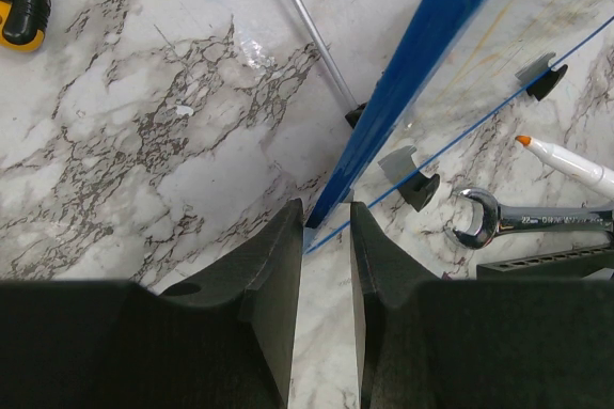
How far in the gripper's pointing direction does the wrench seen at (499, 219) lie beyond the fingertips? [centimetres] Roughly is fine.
7 centimetres

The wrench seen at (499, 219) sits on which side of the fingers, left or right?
Right

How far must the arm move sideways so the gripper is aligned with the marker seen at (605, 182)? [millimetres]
Right 101 millimetres

